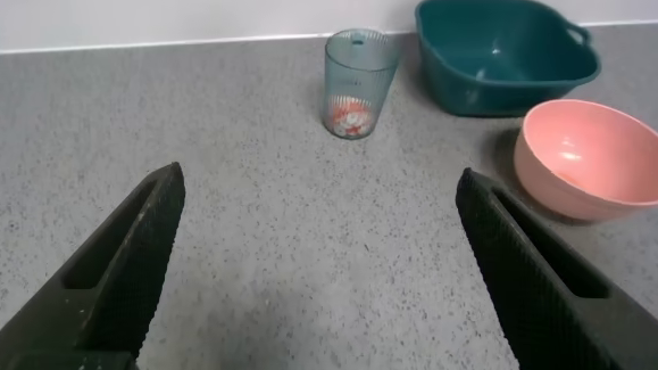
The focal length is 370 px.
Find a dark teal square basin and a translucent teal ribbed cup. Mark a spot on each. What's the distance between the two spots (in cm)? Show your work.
Dark teal square basin: pixel (505, 52), depth ≈ 56.7 cm
Translucent teal ribbed cup: pixel (359, 83), depth ≈ 39.7 cm
Offset across the image ≈ 27.9 cm
Depth offset = 56.7 − 39.7 = 17.0 cm
Straight-line distance = √(offset across the image² + depth offset²) = √(27.9² + 17.0²) = 32.7 cm
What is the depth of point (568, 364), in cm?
7.2
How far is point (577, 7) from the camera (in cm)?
62.9
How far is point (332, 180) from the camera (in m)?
0.434
